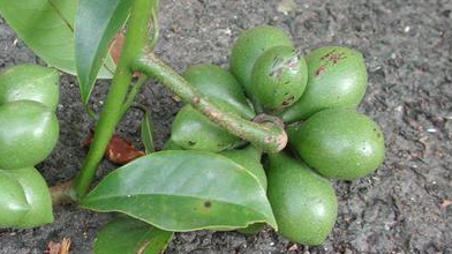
Please determine how far apart the green fruit seen at x=339, y=143 and the glossy green leaf seen at x=185, y=192 are. Answer in mm. Roughly is fine. approx 62 mm
From the camera's viewpoint, is pixel x=414, y=141 closer in than pixel x=291, y=179? no
From the camera, how far is pixel x=307, y=187 in mm? Roughly is fine. Close to 445 mm.
From the camera, how far is the glossy green leaf seen at x=185, y=192 in mm? Roughly is fine. About 421 mm.
